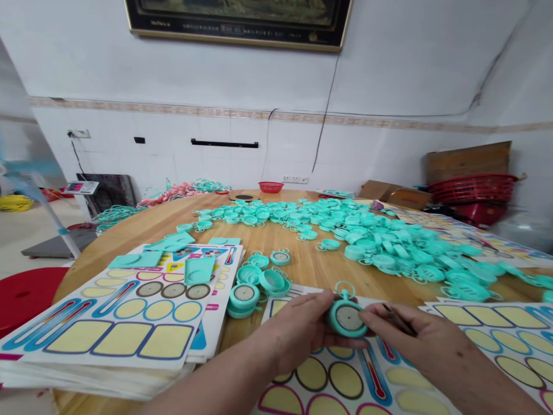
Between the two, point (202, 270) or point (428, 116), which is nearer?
point (202, 270)

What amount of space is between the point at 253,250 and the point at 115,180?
1.822m

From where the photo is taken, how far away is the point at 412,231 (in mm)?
590

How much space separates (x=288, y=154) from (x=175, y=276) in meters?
1.529

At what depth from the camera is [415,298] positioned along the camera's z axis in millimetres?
351

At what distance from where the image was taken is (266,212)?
0.681 metres

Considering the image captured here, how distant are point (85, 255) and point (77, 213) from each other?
80.06 inches

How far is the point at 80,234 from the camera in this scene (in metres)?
1.566

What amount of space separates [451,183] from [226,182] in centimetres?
191.1

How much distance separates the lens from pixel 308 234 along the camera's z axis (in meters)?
0.567

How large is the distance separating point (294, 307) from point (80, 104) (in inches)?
82.92

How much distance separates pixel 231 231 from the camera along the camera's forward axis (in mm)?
568

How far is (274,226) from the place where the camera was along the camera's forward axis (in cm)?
62.3

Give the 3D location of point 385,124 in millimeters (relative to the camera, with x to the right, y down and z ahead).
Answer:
(891, -898, 1569)

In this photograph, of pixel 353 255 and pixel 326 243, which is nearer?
pixel 353 255

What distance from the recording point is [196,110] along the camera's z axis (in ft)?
4.563

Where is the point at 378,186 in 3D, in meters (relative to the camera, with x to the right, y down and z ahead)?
(0.871, -0.238, 1.611)

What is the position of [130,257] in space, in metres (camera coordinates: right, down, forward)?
(-0.294, 0.133, 0.342)

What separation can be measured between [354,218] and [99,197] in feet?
7.153

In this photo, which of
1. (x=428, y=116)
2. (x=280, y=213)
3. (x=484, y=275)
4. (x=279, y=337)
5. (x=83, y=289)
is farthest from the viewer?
(x=428, y=116)

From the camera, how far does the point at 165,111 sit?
54.12 inches

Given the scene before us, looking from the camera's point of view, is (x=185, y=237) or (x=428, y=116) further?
(x=428, y=116)

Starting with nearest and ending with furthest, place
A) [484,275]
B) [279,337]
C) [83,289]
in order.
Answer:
1. [279,337]
2. [83,289]
3. [484,275]
